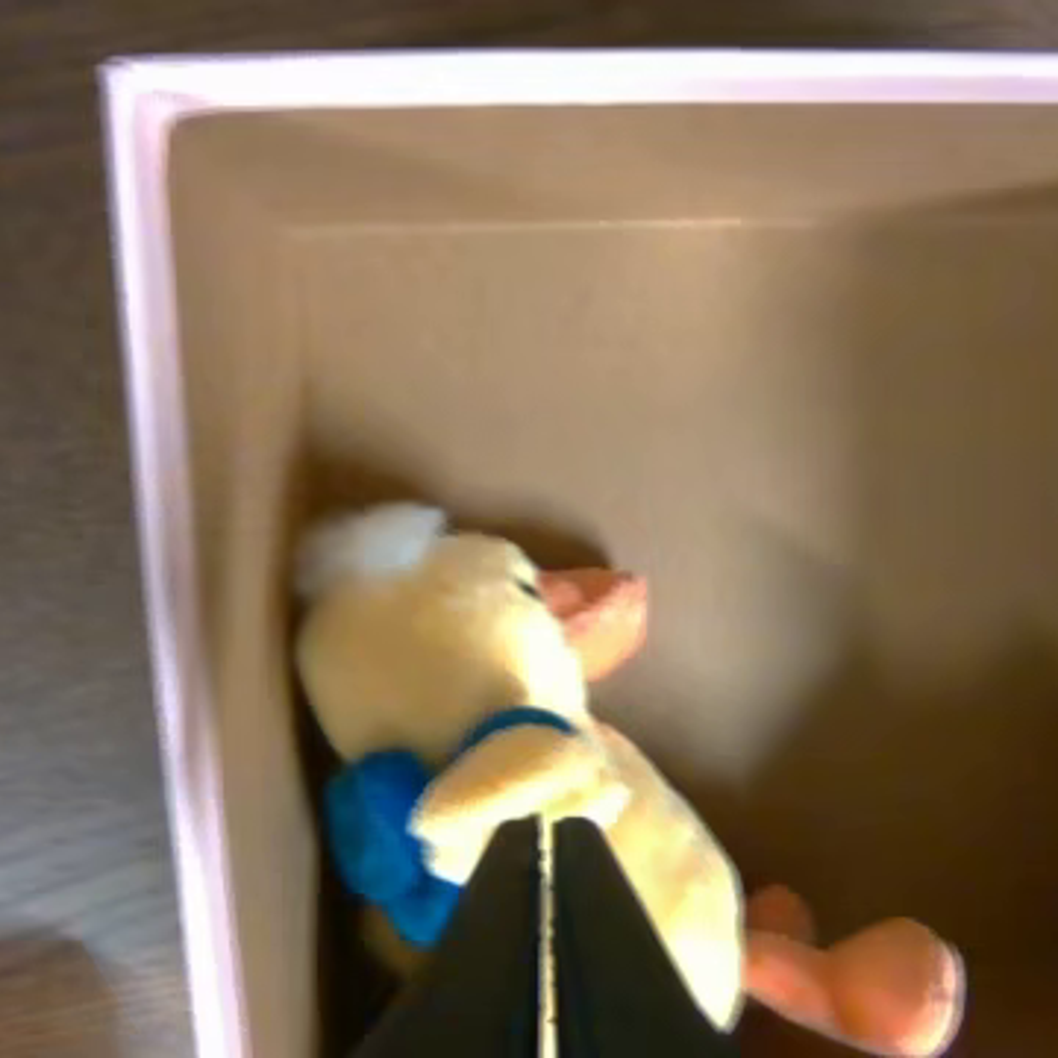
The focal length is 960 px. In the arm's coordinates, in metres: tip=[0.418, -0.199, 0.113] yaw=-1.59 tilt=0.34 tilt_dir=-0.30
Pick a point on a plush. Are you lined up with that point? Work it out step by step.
Plush: at (456, 642)
Spot straight below the gripper: (511, 677)
Gap right in the image ≈ -0.009 m
Gap up in the image ≈ 0.005 m
Image right, in the arm's axes = (cos(yaw), sin(yaw)) = (cos(-1.59), sin(-1.59)) = (-0.019, -1.000)
Image up, in the arm's axes = (-sin(yaw), cos(yaw)) = (1.000, -0.019)
Move = gap right × image right + gap up × image up = -0.009 × (-0.019, -1.000) + 0.005 × (1.000, -0.019) = (0.005, 0.009) m
Target = tip + move = (0.418, -0.199) + (0.005, 0.009) = (0.423, -0.190) m
Length of the move = √(0.005² + 0.009²) = 0.010 m
Lined up (within 0.02 m)? 0.010 < 0.02, so yes
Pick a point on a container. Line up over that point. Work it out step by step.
Container: at (974, 348)
Spot straight below the gripper: (511, 677)
Gap right in the image ≈ 0.107 m
Gap up in the image ≈ 0.060 m
Image right, in the arm's axes = (cos(yaw), sin(yaw)) = (cos(-1.59), sin(-1.59)) = (-0.019, -1.000)
Image up, in the arm's axes = (-sin(yaw), cos(yaw)) = (1.000, -0.019)
Move = gap right × image right + gap up × image up = 0.107 × (-0.019, -1.000) + 0.060 × (1.000, -0.019) = (0.058, -0.108) m
Target = tip + move = (0.418, -0.199) + (0.058, -0.108) = (0.476, -0.307) m
Length of the move = √(0.058² + (-0.108)²) = 0.123 m
Lined up to begin with (within 0.02 m)? 0.123 ≥ 0.02, so no
